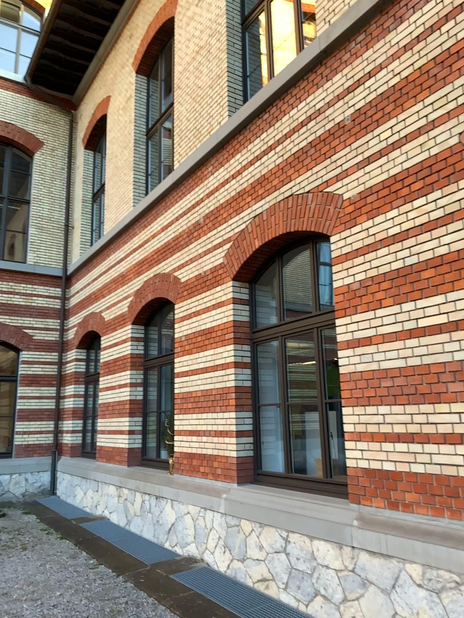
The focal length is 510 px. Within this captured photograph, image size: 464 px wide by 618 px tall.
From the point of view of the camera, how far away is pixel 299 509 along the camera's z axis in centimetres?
461

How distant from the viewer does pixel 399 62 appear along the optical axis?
169 inches

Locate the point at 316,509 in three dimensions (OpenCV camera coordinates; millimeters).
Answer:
(747, 1809, 4484)

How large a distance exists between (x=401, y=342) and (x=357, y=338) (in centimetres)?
46

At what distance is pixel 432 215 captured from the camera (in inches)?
151

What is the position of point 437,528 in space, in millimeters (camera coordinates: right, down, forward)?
(1410, 1548, 3508)

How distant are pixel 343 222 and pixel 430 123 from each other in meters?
1.08

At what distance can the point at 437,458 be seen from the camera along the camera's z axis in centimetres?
361

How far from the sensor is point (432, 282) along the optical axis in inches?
149

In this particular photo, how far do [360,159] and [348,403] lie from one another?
213cm

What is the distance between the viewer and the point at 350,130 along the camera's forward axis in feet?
15.3

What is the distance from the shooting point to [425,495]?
12.1 feet

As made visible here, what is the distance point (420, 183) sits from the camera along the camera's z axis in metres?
3.97

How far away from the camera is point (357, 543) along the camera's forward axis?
3996mm

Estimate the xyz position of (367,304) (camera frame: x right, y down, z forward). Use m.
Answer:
(1.14, 0.02, 4.31)
